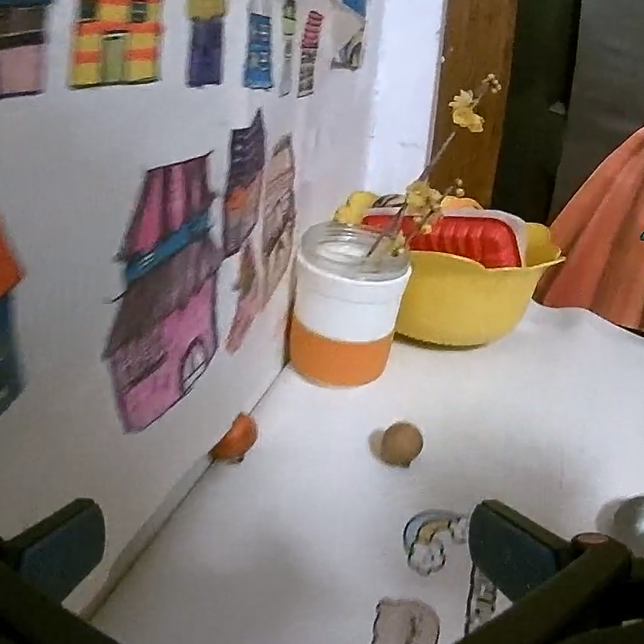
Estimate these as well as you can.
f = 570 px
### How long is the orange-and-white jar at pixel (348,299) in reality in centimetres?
about 12.0 cm

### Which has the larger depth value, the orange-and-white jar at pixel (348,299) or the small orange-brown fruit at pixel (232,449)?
the orange-and-white jar

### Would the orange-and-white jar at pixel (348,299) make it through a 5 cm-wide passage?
no

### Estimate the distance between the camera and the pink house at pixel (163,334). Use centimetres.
about 23.6 cm

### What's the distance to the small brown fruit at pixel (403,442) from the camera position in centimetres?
about 34.8 cm

